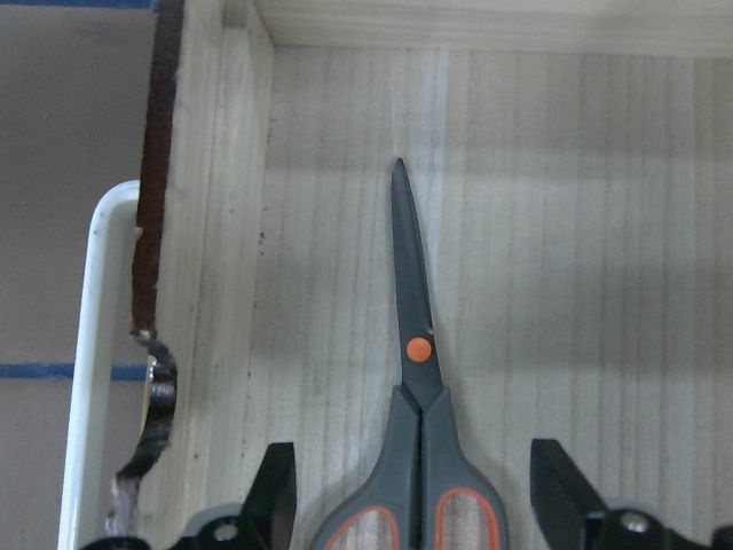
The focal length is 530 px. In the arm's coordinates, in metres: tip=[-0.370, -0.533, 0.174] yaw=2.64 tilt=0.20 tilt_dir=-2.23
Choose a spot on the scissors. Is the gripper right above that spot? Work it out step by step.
Scissors: pixel (424, 469)
Spot straight below the gripper: (398, 436)
Error right in the image ≈ 0.009 m
Error up in the image ≈ -0.012 m
Image right, in the arm's axes = (cos(yaw), sin(yaw)) = (cos(2.64), sin(2.64)) = (-0.877, 0.481)
Image up, in the arm's axes = (-sin(yaw), cos(yaw)) = (-0.481, -0.877)
Move = error right × image right + error up × image up = 0.009 × (-0.877, 0.481) + (-0.012) × (-0.481, -0.877) = (-0.002, 0.015) m
Goal = tip + move = (-0.370, -0.533) + (-0.002, 0.015) = (-0.372, -0.518) m
Length of the move = √((-0.002)² + 0.015²) = 0.015 m
Lined up (within 0.02 m)? 0.015 < 0.02, so yes
